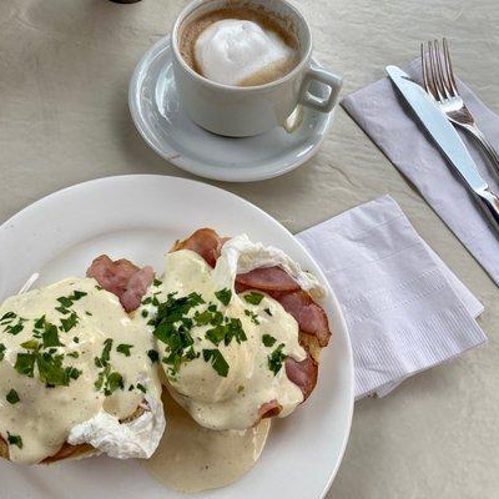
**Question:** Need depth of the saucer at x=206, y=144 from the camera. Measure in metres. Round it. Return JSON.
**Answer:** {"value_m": 0.65}

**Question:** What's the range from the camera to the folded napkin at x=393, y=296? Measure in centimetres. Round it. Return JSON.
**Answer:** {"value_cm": 61}

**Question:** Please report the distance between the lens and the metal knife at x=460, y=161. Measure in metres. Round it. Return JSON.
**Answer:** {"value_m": 0.67}

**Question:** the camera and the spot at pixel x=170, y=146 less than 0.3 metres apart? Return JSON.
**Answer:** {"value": false}

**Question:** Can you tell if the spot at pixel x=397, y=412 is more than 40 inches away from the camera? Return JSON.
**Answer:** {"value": false}

